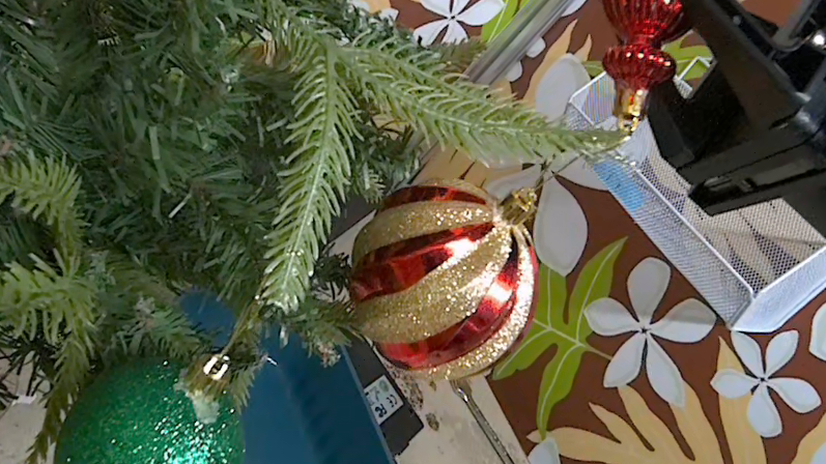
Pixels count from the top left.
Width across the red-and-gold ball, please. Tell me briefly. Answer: 2.7 in wide.
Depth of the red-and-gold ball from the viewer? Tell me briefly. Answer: Estimated at 9.7 in.
